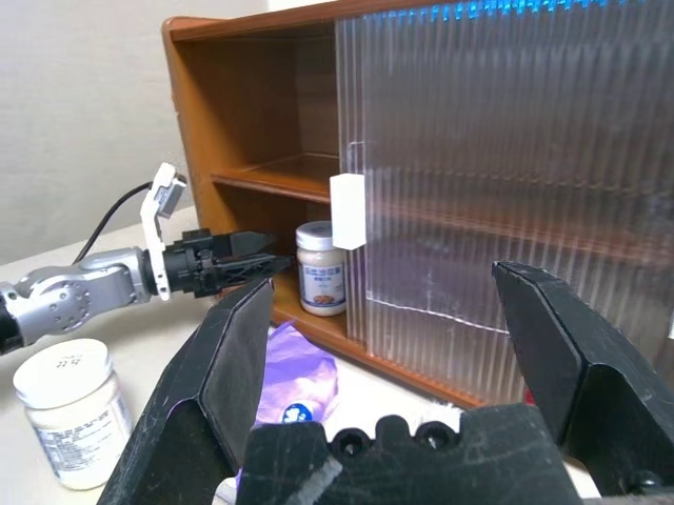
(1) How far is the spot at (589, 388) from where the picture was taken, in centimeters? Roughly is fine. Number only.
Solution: 7
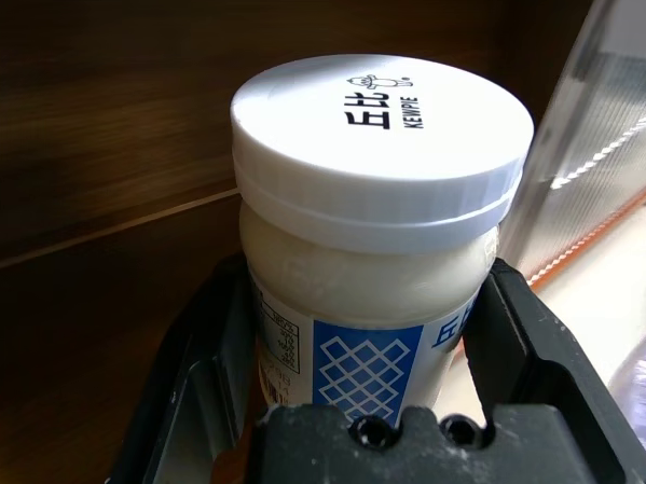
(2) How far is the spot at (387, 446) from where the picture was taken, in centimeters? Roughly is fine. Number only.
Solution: 6
